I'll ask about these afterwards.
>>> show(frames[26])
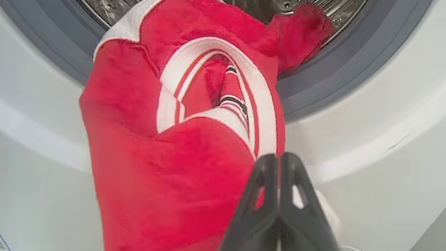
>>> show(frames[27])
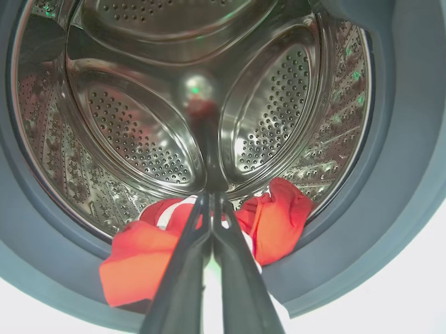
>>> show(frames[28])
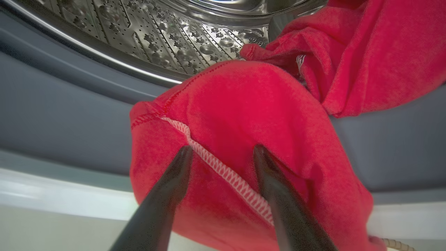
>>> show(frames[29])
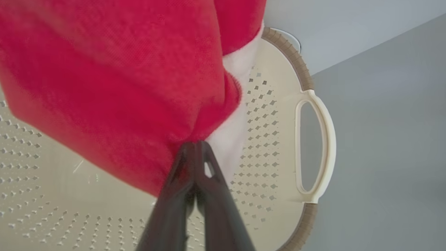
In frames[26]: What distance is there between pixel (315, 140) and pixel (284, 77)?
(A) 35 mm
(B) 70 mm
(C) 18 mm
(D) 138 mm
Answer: (B)
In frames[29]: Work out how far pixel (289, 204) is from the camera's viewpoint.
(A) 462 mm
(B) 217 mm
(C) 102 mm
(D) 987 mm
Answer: (B)
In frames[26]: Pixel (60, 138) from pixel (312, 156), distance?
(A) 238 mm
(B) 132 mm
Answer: (A)
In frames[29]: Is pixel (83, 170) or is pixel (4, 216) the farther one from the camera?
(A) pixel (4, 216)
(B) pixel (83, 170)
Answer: (B)
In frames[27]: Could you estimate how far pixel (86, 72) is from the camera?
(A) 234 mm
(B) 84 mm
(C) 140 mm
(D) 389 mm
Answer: (D)
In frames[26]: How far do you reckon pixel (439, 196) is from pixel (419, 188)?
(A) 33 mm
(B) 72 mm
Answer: (A)
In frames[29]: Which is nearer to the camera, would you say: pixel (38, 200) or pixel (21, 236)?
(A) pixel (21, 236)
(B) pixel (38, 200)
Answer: (A)
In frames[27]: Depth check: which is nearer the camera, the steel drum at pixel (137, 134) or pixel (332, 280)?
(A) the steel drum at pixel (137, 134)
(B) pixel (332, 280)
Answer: (B)
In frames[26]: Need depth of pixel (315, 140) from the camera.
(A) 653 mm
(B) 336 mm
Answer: (B)
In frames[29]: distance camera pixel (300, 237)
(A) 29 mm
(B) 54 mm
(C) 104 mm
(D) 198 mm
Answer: (D)
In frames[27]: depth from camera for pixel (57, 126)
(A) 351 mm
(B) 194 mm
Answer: (A)
